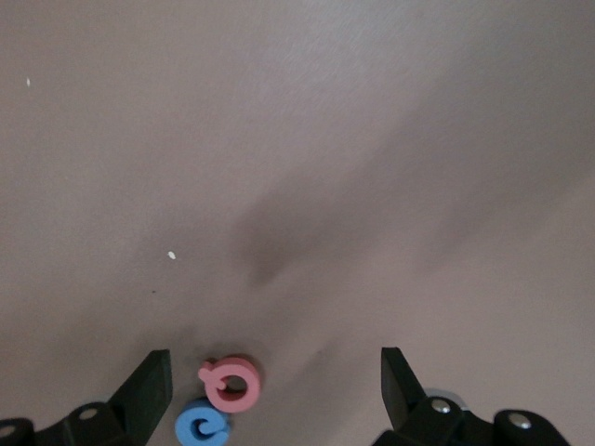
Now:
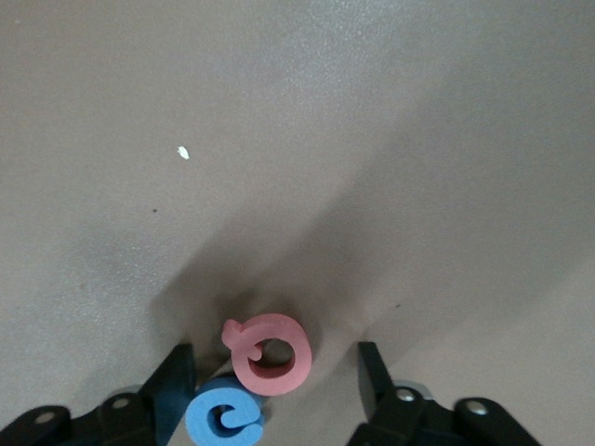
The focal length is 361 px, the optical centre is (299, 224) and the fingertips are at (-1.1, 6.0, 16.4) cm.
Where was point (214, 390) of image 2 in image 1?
[194, 409]
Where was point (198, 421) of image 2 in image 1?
[184, 429]
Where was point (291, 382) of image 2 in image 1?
[246, 403]
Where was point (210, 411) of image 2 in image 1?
[192, 423]
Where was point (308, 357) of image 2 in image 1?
[257, 387]
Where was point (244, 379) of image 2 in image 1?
[214, 401]
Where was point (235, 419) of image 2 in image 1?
[209, 428]
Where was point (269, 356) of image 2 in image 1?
[231, 386]
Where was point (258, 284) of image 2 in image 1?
[224, 337]
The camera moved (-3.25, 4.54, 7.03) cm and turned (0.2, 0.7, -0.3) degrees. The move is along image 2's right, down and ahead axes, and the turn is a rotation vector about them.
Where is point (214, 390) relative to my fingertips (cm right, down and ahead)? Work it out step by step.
In image 1: (194, 409)
Lens distortion: small
Without the rotation = (194, 409) rotated by (-0.2, -0.7, 0.3) degrees = (188, 411)
Parallax in x = 188 − 214 = -26 px
Pixels from centre = 188 − 299 = -111 px
Depth = (focal length × move right − pixels from centre × move ahead) / parallax = (361 × (-3.25) − (-111) × 7.03) / (-26) = (-1173.25 − (-780.33)) / (-26) = -392.92 / (-26) = 15.1 cm
Right of the camera = (x − centre x) × depth / focal length = (214 − 299) × 15.1 / 361 = -3.6 cm
Down from the camera = (y − centre y) × depth / focal length = (390 − 224) × 15.1 / 361 = 6.9 cm
From the fingertips = (right, down, depth) − fingertips = (-3.6, 6.9, 15.1) − (-1.1, 6.0, 16.4) = (-2.5, 0.9, -1.3) cm
Between the fingers? maybe
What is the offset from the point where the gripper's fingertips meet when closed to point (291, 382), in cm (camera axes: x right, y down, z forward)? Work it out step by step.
In image 1: (246, 403)
Lens distortion: small
Without the rotation = (246, 403) rotated by (-0.2, -0.7, 0.3) degrees = (240, 405)
Parallax in x = 240 − 291 = -51 px
Pixels from centre = 240 − 299 = -59 px
Depth = (focal length × move right − pixels from centre × move ahead) / parallax = (361 × (-3.25) − (-59) × 7.03) / (-51) = (-1173.25 − (-414.77)) / (-51) = -758.48 / (-51) = 14.9 cm
Right of the camera = (x − centre x) × depth / focal length = (291 − 299) × 14.9 / 361 = -0.3 cm
Down from the camera = (y − centre y) × depth / focal length = (382 − 224) × 14.9 / 361 = 6.5 cm
From the fingertips = (right, down, depth) − fingertips = (-0.3, 6.5, 14.9) − (-1.1, 6.0, 16.4) = (0.8, 0.5, -1.5) cm
Between the fingers? yes
